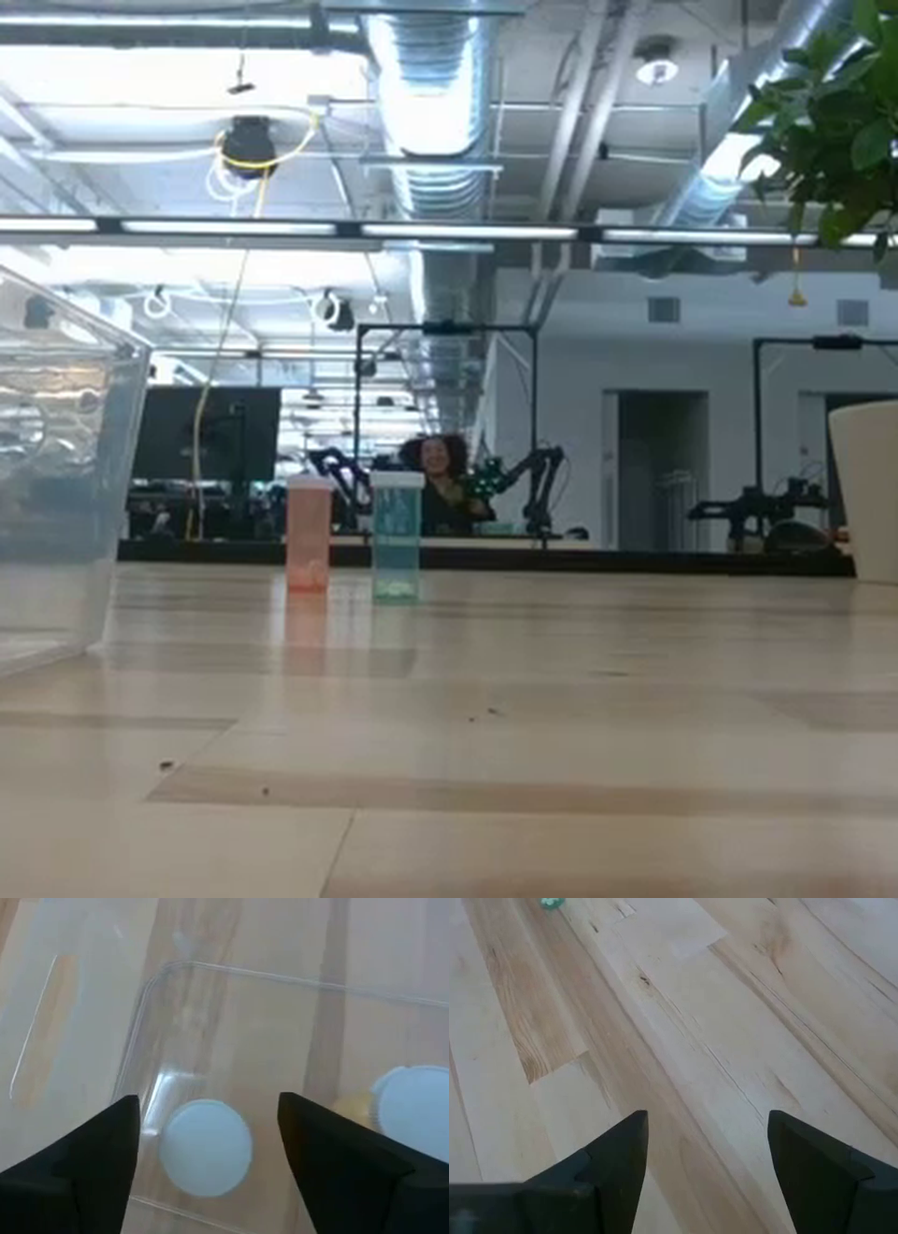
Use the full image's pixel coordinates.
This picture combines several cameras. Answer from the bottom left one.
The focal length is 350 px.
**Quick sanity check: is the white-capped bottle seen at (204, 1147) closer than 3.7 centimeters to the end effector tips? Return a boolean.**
True

